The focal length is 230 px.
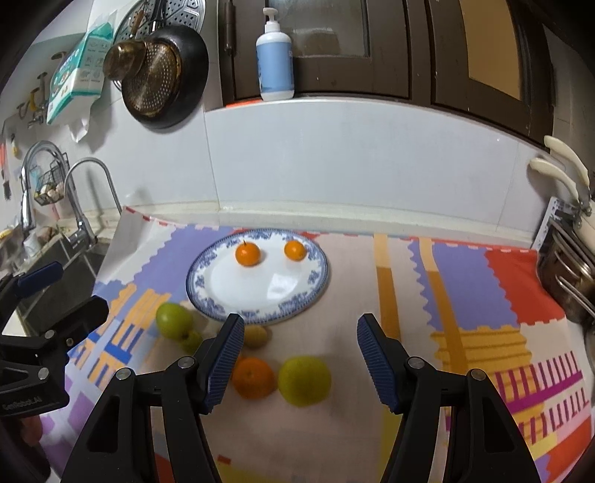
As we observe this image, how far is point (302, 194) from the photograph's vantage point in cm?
41.0

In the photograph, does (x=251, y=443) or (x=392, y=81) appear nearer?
(x=251, y=443)

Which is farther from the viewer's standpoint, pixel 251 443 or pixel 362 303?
pixel 362 303

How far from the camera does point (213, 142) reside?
371mm

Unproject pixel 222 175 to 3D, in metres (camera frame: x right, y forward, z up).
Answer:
(-0.155, 0.412, 0.157)

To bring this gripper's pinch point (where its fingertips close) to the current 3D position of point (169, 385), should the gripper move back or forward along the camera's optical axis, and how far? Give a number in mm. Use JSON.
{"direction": "back", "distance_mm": 72}

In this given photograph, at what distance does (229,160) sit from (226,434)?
424mm

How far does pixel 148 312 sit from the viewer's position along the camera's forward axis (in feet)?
0.945

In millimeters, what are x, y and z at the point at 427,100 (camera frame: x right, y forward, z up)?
(235, 304, 289)

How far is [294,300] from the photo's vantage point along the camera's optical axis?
0.294 meters

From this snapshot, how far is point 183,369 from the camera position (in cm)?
6.6

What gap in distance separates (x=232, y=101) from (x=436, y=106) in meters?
0.402

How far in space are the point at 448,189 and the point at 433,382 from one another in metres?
0.392

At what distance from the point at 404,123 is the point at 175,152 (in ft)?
1.439

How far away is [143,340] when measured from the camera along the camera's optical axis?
0.810ft

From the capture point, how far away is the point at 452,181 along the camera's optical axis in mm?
328

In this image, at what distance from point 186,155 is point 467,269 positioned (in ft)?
1.914

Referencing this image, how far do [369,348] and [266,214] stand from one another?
0.371 m

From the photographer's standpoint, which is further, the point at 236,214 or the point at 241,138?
the point at 236,214

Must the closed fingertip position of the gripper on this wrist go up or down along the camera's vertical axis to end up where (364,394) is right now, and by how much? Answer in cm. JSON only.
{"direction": "down", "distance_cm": 10.5}

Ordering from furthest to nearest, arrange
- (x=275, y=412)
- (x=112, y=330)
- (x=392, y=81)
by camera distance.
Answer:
(x=392, y=81)
(x=112, y=330)
(x=275, y=412)

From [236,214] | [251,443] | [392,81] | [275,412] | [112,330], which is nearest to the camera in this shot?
[251,443]

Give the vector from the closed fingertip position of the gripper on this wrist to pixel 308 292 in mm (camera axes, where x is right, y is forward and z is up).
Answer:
(9, 173, -13)

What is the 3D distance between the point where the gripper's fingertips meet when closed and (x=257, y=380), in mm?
106

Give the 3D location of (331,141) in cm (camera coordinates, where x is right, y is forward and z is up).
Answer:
(5.1, 33.9, 18.6)

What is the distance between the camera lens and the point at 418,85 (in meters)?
0.291

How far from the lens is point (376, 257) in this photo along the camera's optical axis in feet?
1.219
